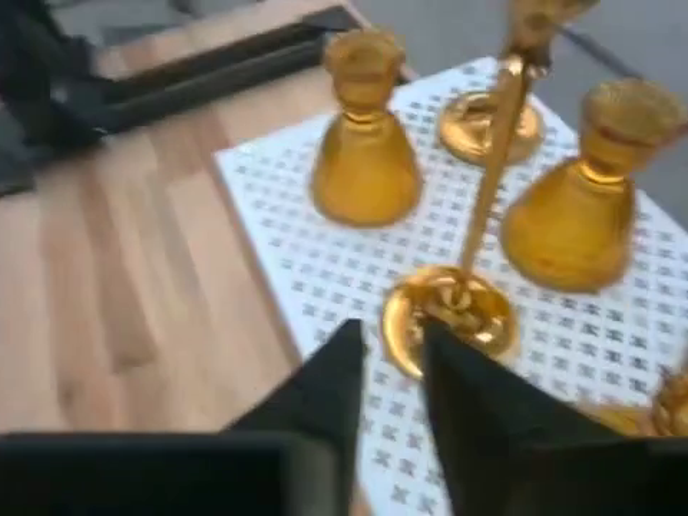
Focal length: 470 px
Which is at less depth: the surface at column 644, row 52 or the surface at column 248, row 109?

the surface at column 248, row 109

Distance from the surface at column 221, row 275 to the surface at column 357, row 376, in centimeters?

about 34.9 centimetres

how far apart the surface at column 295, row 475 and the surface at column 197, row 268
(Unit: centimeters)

about 40.2 centimetres

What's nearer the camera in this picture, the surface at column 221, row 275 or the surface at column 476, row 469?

the surface at column 476, row 469

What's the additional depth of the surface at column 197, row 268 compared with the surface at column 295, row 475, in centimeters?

about 38.2 centimetres

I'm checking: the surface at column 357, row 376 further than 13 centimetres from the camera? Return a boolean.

false

